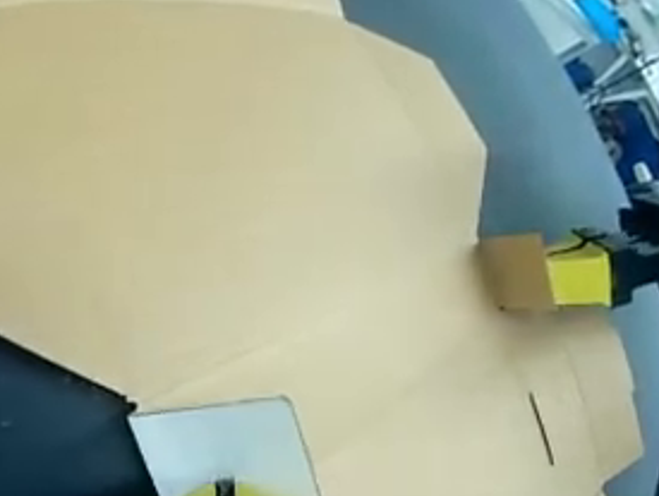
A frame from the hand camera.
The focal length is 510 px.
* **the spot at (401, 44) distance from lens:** 300 millimeters.
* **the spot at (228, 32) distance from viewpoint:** 198 millimeters.
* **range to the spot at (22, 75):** 130 millimeters.
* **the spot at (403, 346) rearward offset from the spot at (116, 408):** 78 millimeters.
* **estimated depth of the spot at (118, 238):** 132 millimeters.
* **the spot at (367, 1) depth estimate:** 298 millimeters.
